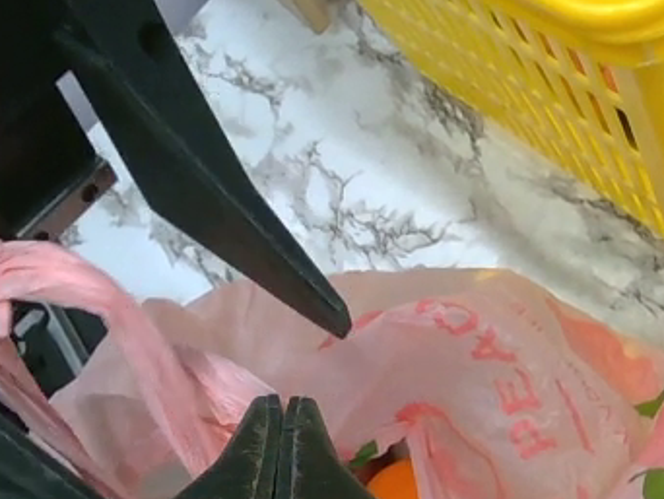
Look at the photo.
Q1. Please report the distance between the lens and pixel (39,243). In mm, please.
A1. Approx. 184 millimetres.

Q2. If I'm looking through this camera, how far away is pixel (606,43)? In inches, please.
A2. Approx. 9 inches.

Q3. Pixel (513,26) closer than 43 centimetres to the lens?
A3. Yes.

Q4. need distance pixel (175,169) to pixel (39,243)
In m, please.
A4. Approx. 0.04 metres.

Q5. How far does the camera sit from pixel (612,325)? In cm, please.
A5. Approx. 42 centimetres.

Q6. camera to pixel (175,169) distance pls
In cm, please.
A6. Approx. 18 centimetres.

